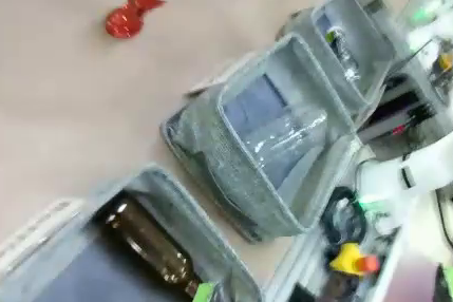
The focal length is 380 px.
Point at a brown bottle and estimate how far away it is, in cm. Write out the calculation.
Pixel: (129, 220)
Opposite edges: (142, 258), (167, 233)
Apparent size = sqrt((167 - 142)^2 + (258 - 233)^2) = 35 px
Physical size: about 3.8 cm
Distance from the camera = focal length * physical size / apparent size = 380 * 3.8 / 35 = 41.3 cm
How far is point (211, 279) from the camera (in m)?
0.47
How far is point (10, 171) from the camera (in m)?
0.35
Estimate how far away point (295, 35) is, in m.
0.60
